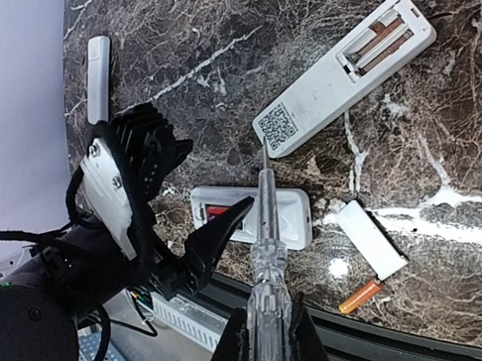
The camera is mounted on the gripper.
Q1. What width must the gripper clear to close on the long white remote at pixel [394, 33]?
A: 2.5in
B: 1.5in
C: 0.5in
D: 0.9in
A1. B

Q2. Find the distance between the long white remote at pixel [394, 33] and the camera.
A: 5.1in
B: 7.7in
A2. B

